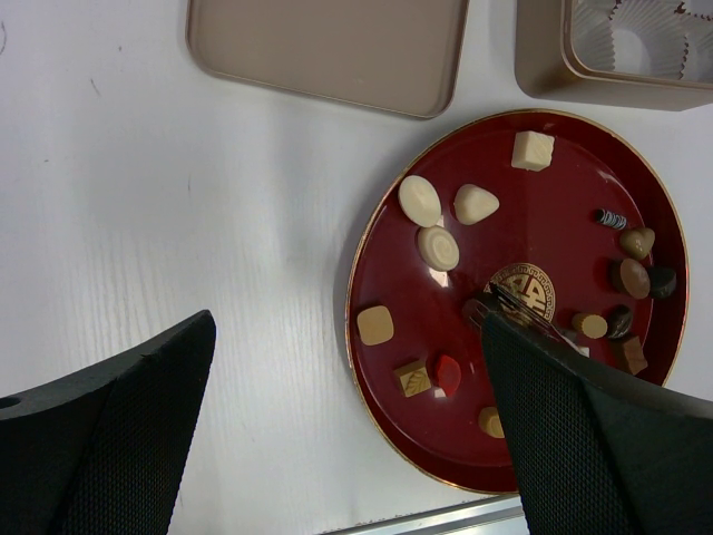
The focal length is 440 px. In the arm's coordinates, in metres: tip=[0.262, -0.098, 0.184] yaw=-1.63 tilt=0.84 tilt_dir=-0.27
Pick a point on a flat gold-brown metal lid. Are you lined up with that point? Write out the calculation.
Flat gold-brown metal lid: at (329, 49)
Where the gripper would land if lowered vertically: (295, 280)
Error right in the picture ≈ 0.023 m
Error up in the picture ≈ 0.161 m
Picture right, in the arm's axes = (cos(yaw), sin(yaw)) = (cos(-1.63), sin(-1.63)) = (-0.059, -0.998)
Picture up, in the arm's axes = (-sin(yaw), cos(yaw)) = (0.998, -0.059)
Move = error right × picture right + error up × picture up = 0.023 × (-0.059, -0.998) + 0.161 × (0.998, -0.059) = (0.159, -0.032) m
New position = tip + move = (0.262, -0.098) + (0.159, -0.032) = (0.421, -0.130) m
Length of the move = √(0.159² + (-0.032)²) = 0.162 m
Lined up (within 0.02 m)? 0.162 ≥ 0.02, so no
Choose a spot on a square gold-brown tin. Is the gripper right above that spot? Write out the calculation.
Square gold-brown tin: at (543, 61)
Where the gripper would land if lowered vertically: (295, 280)
Error right in the picture ≈ 0.171 m
Error up in the picture ≈ 0.155 m
Picture right, in the arm's axes = (cos(yaw), sin(yaw)) = (cos(-1.63), sin(-1.63)) = (-0.059, -0.998)
Picture up, in the arm's axes = (-sin(yaw), cos(yaw)) = (0.998, -0.059)
Move = error right × picture right + error up × picture up = 0.171 × (-0.059, -0.998) + 0.155 × (0.998, -0.059) = (0.145, -0.180) m
New position = tip + move = (0.262, -0.098) + (0.145, -0.180) = (0.407, -0.278) m
Length of the move = √(0.145² + (-0.180)²) = 0.231 m
Lined up (within 0.02 m)? 0.231 ≥ 0.02, so no
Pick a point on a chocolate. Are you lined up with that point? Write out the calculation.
Chocolate: at (420, 201)
Where the gripper would land if lowered vertically: (295, 280)
Error right in the picture ≈ 0.086 m
Error up in the picture ≈ 0.057 m
Picture right, in the arm's axes = (cos(yaw), sin(yaw)) = (cos(-1.63), sin(-1.63)) = (-0.059, -0.998)
Picture up, in the arm's axes = (-sin(yaw), cos(yaw)) = (0.998, -0.059)
Move = error right × picture right + error up × picture up = 0.086 × (-0.059, -0.998) + 0.057 × (0.998, -0.059) = (0.052, -0.089) m
New position = tip + move = (0.262, -0.098) + (0.052, -0.089) = (0.314, -0.187) m
Length of the move = √(0.052² + (-0.089)²) = 0.103 m
Lined up (within 0.02 m)? 0.103 ≥ 0.02, so no
